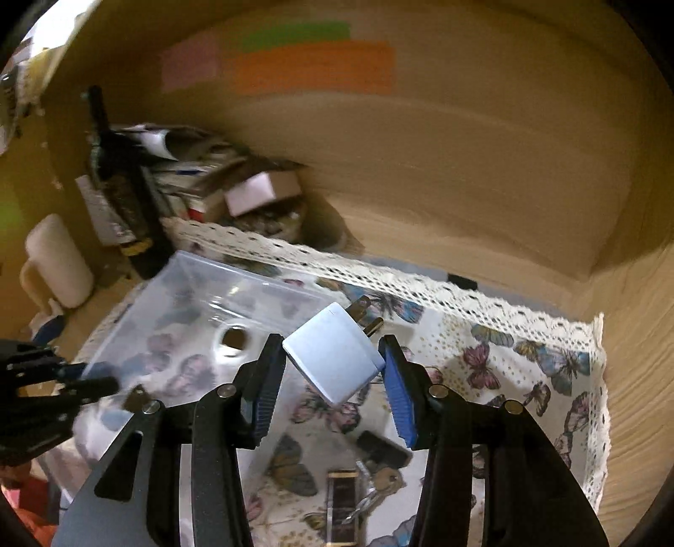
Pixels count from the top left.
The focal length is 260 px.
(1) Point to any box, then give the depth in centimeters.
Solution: (202, 294), 26.2cm
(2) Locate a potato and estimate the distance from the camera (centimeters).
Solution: I don't see a potato.
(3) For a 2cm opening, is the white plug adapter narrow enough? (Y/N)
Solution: N
